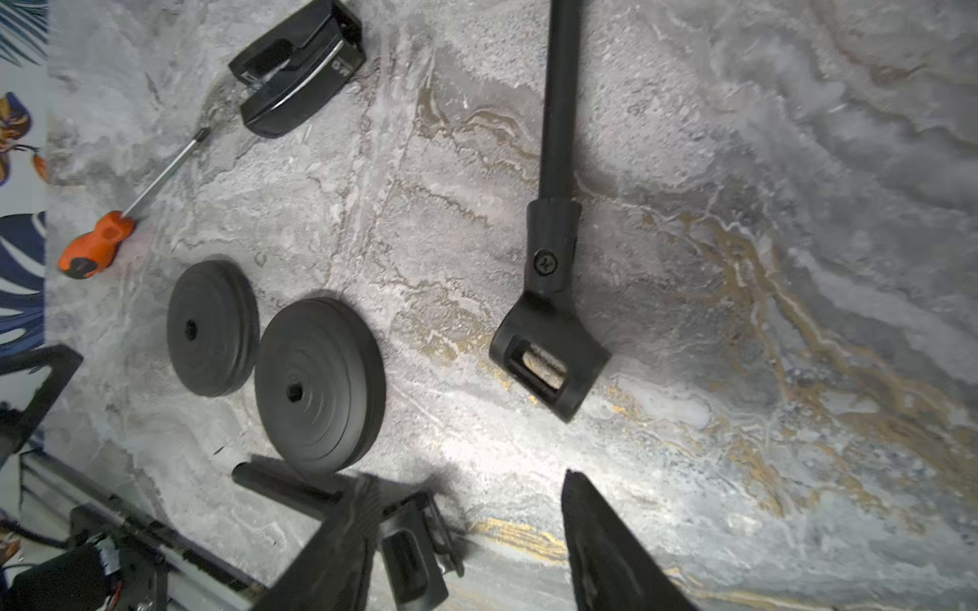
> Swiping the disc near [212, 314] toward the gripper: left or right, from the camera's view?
Right.
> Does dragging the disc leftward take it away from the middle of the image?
Yes.
